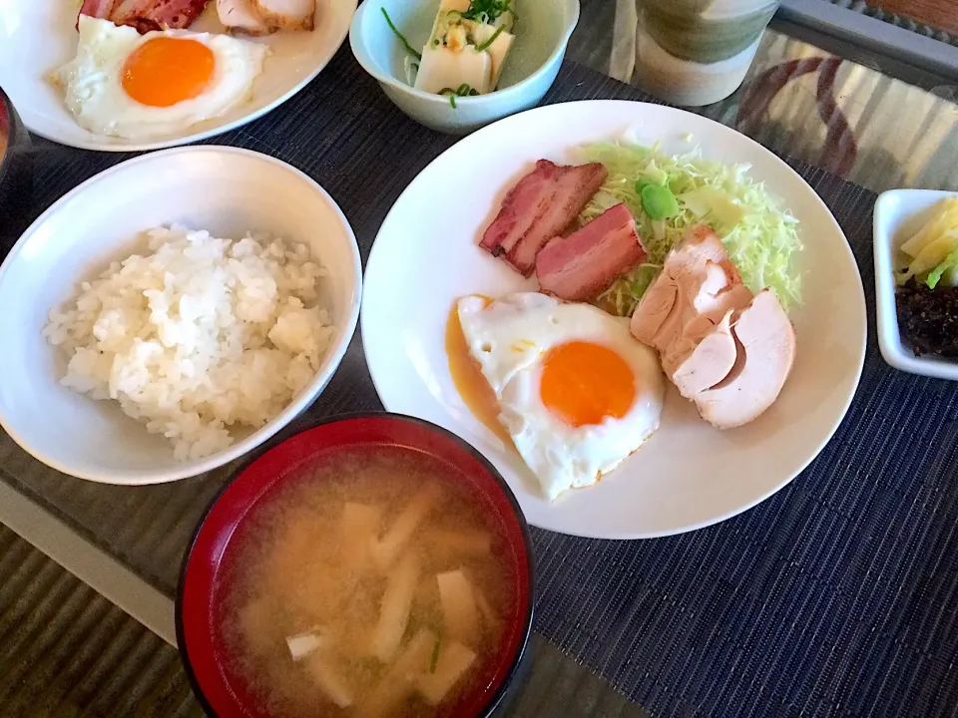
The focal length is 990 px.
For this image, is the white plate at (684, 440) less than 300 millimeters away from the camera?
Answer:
no
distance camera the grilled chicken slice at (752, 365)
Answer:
Its depth is about 453 millimeters.
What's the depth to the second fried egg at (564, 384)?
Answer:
480 millimeters, roughly.
